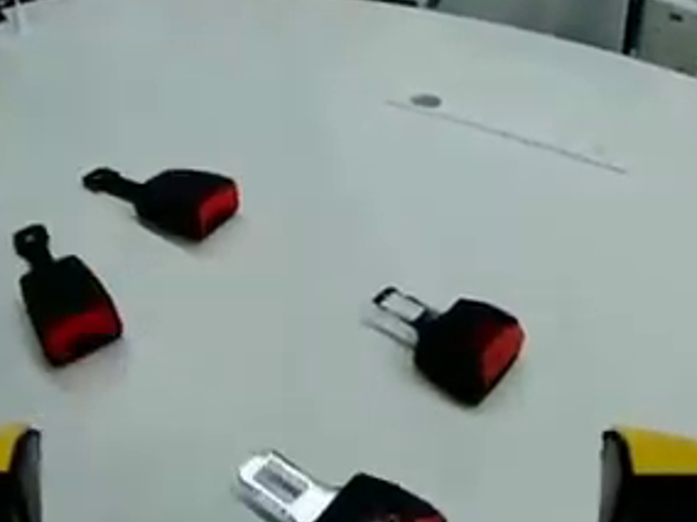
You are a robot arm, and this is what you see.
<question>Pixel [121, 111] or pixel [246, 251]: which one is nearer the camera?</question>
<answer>Pixel [246, 251].</answer>
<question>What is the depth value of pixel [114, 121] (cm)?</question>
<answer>52.8 cm.</answer>
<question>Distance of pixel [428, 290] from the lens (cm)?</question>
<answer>33.5 cm.</answer>
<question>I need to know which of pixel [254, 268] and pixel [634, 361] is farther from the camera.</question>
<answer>Pixel [254, 268].</answer>
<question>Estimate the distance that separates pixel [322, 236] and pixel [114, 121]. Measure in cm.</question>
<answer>32.1 cm.</answer>
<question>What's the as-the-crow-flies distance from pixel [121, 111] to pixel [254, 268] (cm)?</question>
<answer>34.5 cm.</answer>
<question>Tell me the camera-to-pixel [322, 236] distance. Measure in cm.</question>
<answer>37.4 cm.</answer>
